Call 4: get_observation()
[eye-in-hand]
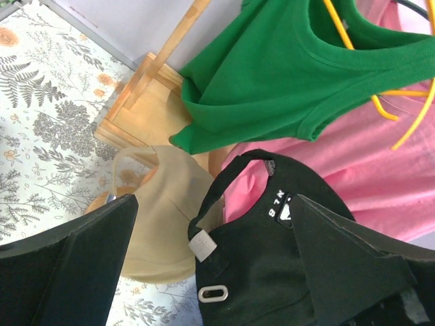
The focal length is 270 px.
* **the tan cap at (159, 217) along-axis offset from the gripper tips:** 6.2 centimeters
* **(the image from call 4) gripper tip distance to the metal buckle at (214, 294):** 9.2 centimeters
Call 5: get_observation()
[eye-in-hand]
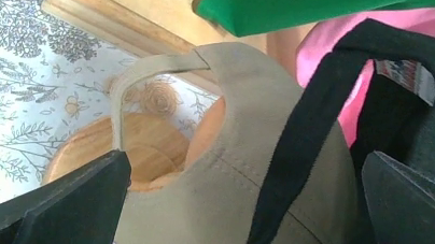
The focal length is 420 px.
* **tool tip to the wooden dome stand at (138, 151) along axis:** 13.1 centimeters
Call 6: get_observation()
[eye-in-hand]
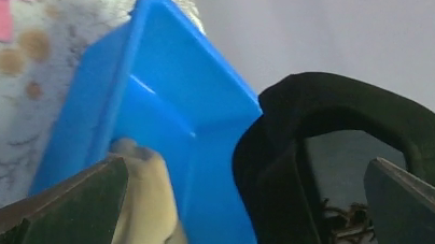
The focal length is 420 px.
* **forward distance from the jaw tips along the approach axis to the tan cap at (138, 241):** 8.4 centimeters
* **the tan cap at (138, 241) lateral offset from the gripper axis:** 11.4 centimeters left
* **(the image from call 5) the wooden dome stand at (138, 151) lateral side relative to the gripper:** left
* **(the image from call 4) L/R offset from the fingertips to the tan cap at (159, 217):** 6.1 centimeters left
